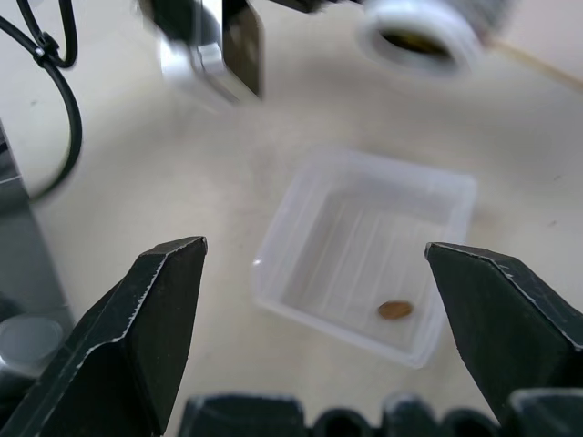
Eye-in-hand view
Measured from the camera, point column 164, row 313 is 71 mm away.
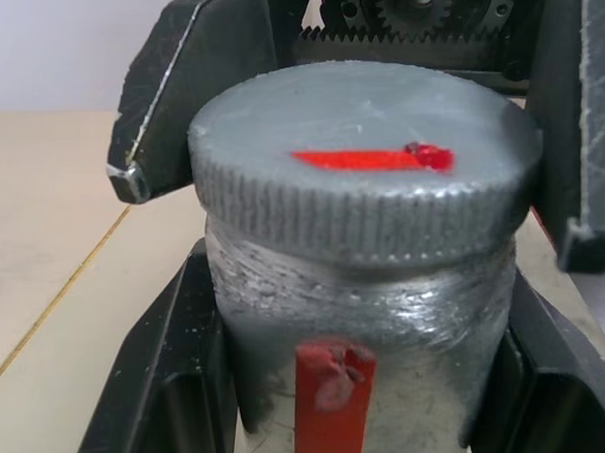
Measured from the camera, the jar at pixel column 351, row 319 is 56 mm away.
